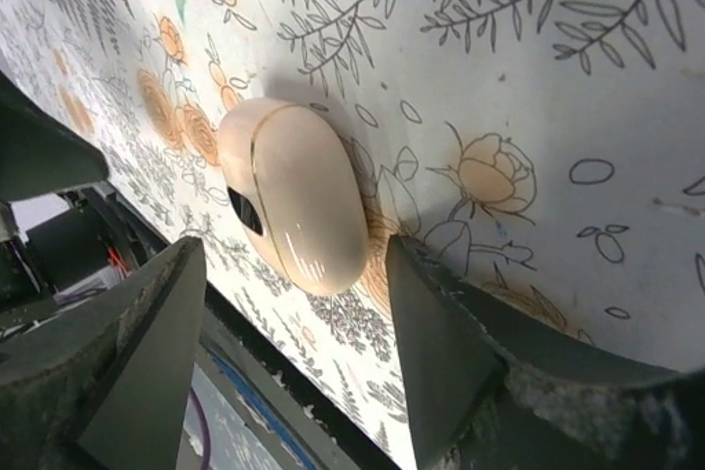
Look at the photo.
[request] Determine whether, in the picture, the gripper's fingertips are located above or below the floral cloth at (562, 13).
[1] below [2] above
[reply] [1] below
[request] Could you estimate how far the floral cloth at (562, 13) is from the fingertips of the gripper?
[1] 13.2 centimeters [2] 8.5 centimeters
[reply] [2] 8.5 centimeters
